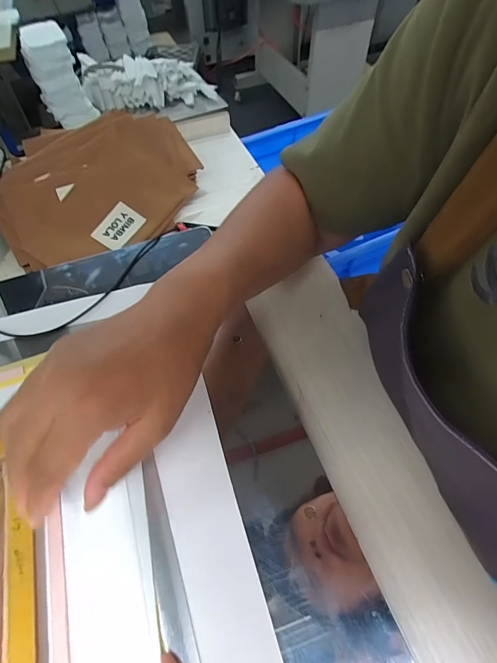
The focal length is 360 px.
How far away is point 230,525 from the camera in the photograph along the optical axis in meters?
0.25

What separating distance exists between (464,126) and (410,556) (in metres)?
0.27

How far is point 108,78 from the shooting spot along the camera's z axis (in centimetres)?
142.1

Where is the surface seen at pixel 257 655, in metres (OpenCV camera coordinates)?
(0.005, 0.196, 0.201)

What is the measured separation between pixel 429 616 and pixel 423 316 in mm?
191

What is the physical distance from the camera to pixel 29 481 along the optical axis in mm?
180

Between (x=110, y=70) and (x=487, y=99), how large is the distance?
1.66m

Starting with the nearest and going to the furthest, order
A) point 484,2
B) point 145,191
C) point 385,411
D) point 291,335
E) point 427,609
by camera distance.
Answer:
point 484,2, point 427,609, point 385,411, point 291,335, point 145,191

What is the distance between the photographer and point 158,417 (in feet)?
0.65

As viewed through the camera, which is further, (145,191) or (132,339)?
(145,191)

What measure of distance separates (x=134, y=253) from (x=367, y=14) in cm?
190.5

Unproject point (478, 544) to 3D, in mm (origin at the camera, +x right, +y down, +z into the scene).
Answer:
(127, 119, 197)

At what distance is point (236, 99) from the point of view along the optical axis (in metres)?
2.44

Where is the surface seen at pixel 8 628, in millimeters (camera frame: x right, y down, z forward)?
(-142, 176, 190)

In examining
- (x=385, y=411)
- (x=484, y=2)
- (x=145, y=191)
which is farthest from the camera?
(x=145, y=191)

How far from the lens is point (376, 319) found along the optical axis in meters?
0.27

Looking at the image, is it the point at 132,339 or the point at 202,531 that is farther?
the point at 202,531

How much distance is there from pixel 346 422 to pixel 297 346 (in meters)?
0.08

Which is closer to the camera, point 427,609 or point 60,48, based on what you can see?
point 427,609

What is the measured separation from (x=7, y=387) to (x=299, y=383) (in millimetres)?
264

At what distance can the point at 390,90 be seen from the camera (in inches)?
9.58

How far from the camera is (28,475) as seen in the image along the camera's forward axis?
181 mm

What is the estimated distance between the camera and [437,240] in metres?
0.22
